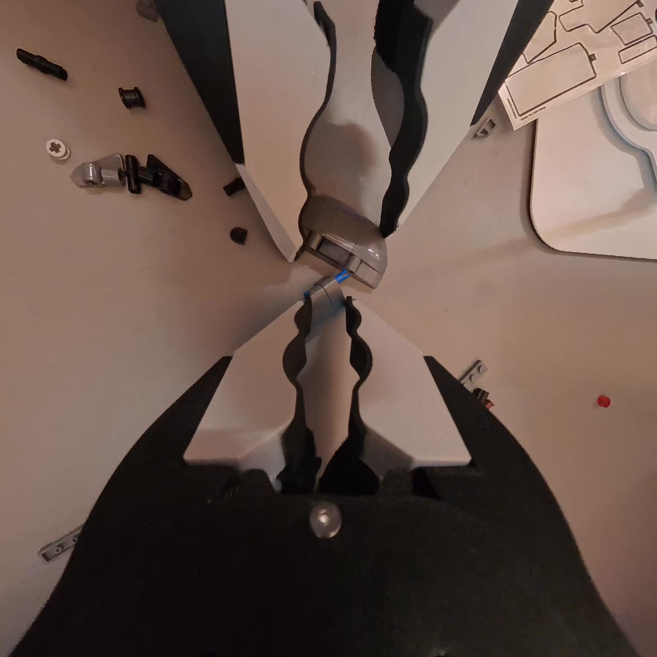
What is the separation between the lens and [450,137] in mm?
103

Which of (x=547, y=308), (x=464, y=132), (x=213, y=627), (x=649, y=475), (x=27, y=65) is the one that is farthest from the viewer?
(x=649, y=475)

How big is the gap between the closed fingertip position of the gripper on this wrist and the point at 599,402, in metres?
0.220

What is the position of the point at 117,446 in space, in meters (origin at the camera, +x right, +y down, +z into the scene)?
(-0.109, 0.061, 0.142)

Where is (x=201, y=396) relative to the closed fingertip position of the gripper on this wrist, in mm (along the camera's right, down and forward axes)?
(-37, 34, -74)

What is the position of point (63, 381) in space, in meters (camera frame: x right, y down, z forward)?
(-0.130, 0.026, 0.135)

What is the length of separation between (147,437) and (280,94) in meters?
0.096

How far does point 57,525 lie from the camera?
139 millimetres

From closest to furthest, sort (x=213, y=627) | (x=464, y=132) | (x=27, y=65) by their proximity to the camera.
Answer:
(x=213, y=627) → (x=464, y=132) → (x=27, y=65)

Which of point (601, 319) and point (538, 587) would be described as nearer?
point (538, 587)

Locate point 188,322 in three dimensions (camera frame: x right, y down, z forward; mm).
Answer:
(-74, -3, 146)

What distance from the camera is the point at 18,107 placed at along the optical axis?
0.124 metres

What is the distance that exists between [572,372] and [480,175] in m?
0.154

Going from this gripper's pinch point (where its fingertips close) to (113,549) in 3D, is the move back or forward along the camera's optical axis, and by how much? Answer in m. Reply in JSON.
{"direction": "back", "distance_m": 0.104}

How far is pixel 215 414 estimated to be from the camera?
0.073 m

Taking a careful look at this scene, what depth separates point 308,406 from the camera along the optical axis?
0.162 m

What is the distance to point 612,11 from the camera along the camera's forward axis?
0.573 ft

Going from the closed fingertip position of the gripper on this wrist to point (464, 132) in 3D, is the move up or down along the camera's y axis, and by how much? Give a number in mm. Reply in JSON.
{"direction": "up", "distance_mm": 58}

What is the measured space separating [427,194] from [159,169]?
0.146 meters

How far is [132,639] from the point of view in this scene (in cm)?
3.7

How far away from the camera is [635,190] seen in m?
0.195

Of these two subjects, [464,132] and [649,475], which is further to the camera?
[649,475]

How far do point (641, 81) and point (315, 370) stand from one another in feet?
0.922

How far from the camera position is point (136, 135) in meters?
0.134

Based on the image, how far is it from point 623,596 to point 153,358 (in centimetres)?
40.0

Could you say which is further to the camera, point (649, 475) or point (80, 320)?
point (649, 475)

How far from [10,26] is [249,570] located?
8.94 inches
